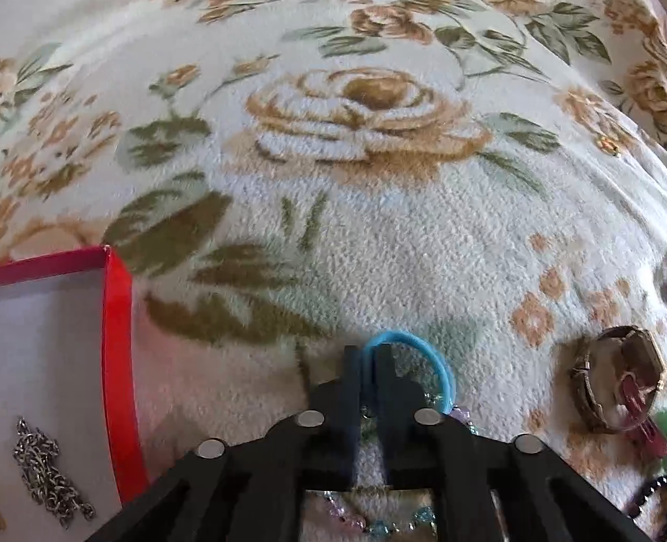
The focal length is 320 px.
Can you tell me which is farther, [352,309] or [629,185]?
[629,185]

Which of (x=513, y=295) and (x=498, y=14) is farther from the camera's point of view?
(x=498, y=14)

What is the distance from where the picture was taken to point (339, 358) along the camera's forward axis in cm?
12.2

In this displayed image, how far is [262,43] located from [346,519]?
0.971ft

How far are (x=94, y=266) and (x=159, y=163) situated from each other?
2.80 inches

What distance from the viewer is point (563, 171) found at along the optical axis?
0.17 metres

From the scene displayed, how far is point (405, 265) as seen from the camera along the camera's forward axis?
13.8cm

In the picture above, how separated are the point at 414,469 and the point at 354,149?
14.8 centimetres

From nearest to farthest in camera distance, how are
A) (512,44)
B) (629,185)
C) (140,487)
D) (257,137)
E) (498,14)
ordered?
(140,487)
(257,137)
(629,185)
(512,44)
(498,14)

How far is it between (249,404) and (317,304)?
4.8 centimetres

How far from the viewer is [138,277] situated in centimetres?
13.2

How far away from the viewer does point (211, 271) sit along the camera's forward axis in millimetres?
135

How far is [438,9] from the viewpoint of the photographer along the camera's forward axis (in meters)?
0.27

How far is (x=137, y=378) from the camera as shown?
11.3 cm

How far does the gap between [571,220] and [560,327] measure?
0.07 metres

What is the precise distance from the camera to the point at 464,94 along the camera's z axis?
0.654 feet

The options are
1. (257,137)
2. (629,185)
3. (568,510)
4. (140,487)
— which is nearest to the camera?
(568,510)

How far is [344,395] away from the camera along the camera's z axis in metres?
0.09

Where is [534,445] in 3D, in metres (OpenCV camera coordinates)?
(0.048, 0.043, 0.059)

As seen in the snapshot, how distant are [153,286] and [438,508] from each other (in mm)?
137

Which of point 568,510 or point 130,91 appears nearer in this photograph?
point 568,510

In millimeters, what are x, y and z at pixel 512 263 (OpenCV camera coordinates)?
(87, -4, 141)

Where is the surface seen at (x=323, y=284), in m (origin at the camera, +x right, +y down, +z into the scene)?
(-0.004, 0.006, 0.134)
